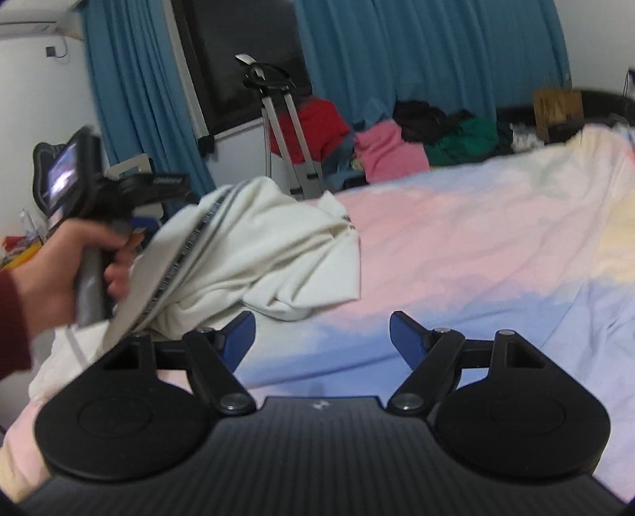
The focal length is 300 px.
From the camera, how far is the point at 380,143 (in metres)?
1.332

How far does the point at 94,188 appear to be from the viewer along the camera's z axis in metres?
0.199

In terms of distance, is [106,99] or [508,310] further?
[106,99]

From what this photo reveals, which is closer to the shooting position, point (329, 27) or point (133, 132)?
point (329, 27)

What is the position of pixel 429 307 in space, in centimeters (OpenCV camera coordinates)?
(10.7, 5.8, 28.4)

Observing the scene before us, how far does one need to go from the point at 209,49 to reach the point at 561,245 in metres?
2.110

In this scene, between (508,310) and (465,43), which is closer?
(508,310)

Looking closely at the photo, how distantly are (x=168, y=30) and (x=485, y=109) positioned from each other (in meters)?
2.066

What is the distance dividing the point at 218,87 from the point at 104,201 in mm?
1857

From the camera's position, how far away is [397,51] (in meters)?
1.353

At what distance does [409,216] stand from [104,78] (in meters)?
2.274

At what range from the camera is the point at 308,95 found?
1489 mm

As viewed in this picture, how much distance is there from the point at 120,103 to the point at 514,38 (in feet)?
8.587

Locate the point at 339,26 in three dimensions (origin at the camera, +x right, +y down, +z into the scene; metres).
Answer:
(0.080, -1.198, 1.258)

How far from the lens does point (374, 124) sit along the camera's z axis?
4.758 feet

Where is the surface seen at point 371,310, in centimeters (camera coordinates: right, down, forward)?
(5.0, 6.3, 30.5)

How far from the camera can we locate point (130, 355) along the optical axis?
2.81 inches

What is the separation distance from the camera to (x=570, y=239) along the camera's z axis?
29.4cm

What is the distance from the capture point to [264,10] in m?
1.375

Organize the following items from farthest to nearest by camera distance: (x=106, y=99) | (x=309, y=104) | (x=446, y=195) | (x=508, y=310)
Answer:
(x=106, y=99)
(x=309, y=104)
(x=446, y=195)
(x=508, y=310)

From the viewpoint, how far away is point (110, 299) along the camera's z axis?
21.9 cm

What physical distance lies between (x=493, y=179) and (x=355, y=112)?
1206 mm

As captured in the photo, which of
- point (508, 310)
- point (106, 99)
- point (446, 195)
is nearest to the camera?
point (508, 310)
